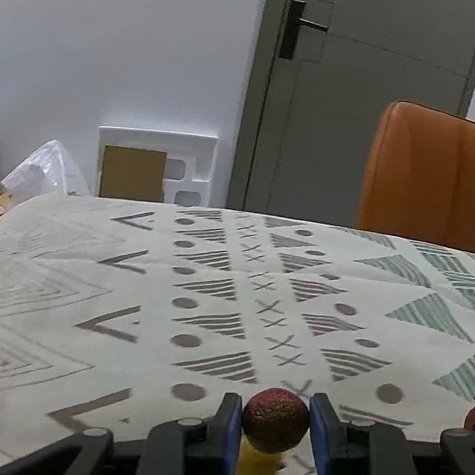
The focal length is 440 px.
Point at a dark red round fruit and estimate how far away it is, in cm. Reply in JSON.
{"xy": [274, 415], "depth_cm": 13.4}
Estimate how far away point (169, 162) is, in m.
1.55
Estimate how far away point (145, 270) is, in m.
0.34
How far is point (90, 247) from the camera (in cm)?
35.0
